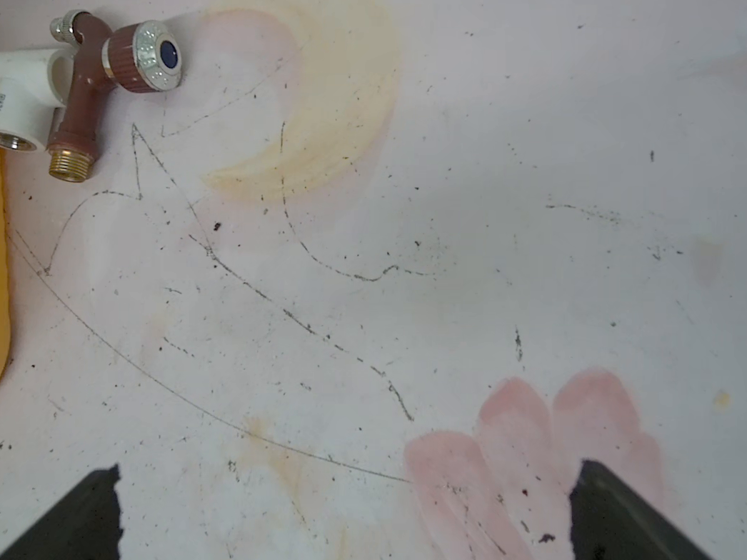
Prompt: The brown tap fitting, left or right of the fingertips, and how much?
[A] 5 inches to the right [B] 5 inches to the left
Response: B

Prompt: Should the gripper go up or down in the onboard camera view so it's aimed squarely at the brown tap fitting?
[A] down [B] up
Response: B

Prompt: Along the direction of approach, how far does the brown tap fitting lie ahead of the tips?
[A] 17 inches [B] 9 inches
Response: B

